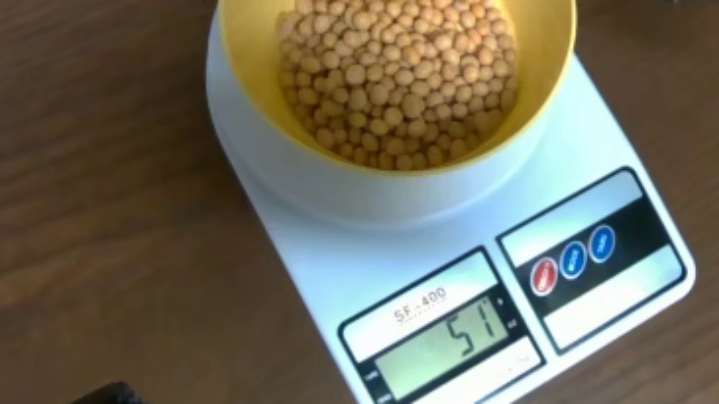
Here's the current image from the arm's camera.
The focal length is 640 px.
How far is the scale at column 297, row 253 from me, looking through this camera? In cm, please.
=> 25.6 centimeters
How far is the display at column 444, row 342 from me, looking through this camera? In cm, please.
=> 25.1 centimeters
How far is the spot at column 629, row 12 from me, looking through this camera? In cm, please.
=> 29.5 centimeters
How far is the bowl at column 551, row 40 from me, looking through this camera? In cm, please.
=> 22.2 centimeters
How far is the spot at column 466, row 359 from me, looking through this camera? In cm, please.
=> 25.0 centimeters
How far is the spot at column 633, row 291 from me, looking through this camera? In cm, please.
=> 25.2 centimeters
